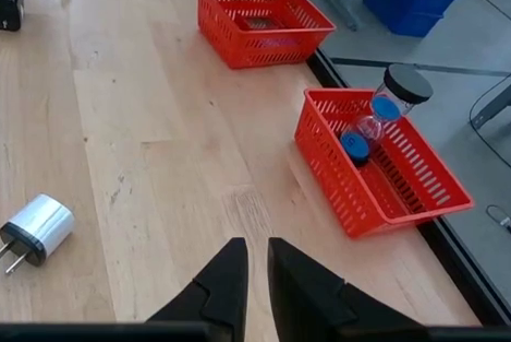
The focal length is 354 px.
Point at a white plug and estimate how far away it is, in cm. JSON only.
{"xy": [36, 229], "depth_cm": 21.5}
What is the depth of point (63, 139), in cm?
29.3
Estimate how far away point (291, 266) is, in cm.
8.3
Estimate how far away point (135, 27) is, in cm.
41.6
